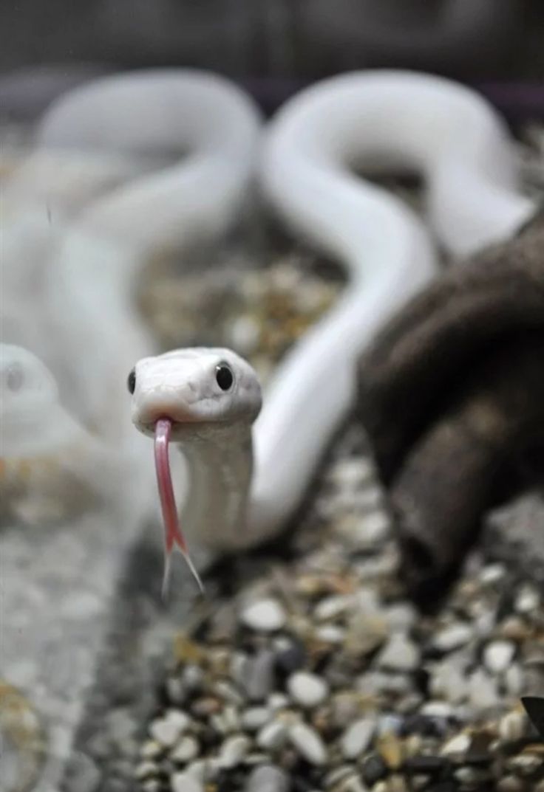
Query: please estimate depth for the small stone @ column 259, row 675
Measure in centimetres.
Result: 27.4 centimetres
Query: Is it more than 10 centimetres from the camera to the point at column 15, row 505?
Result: Yes
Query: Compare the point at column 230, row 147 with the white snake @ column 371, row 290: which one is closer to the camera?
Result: The white snake @ column 371, row 290
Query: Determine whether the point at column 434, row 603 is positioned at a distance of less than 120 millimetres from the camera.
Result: No
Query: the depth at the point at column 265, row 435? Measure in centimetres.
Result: 31.5 centimetres
